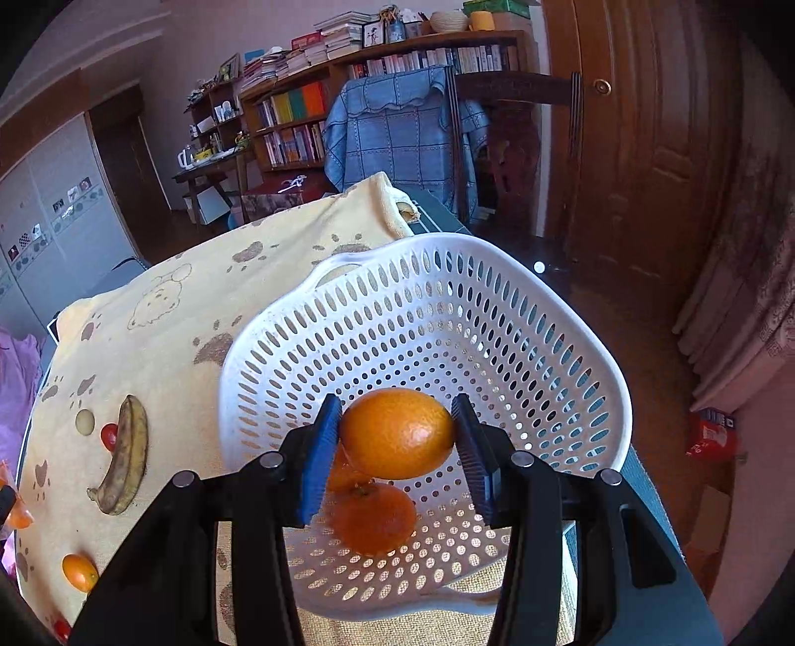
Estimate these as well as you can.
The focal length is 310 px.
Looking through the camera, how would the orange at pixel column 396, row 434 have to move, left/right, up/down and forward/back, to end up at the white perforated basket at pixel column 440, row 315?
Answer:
Right by 1.2 inches, up by 1.7 inches and forward by 4.1 inches.
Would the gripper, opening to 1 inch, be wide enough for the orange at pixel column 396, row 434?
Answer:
No.
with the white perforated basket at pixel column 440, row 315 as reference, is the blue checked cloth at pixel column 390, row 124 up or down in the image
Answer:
Up.
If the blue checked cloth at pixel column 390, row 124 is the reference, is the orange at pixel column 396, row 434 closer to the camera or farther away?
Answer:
Closer.
